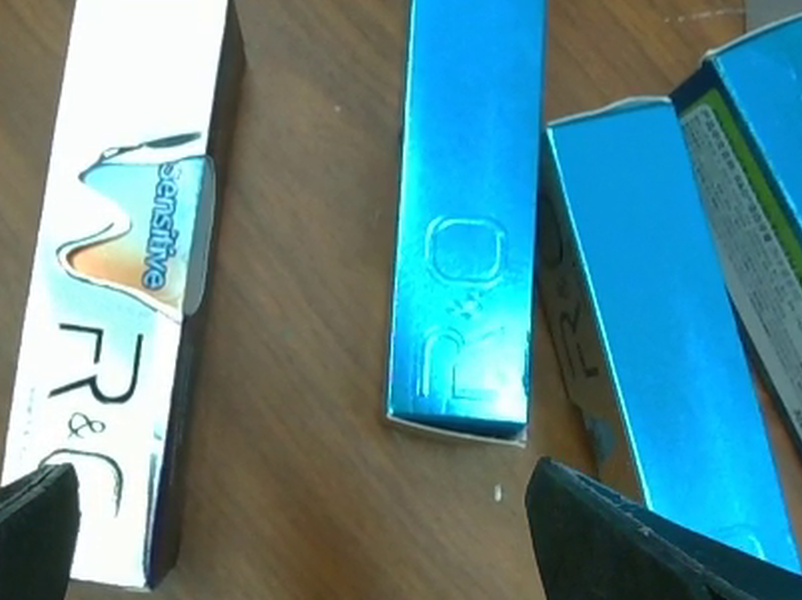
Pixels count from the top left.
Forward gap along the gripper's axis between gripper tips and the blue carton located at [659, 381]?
Roughly 2.5 in.

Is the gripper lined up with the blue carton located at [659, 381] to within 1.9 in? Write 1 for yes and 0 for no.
0

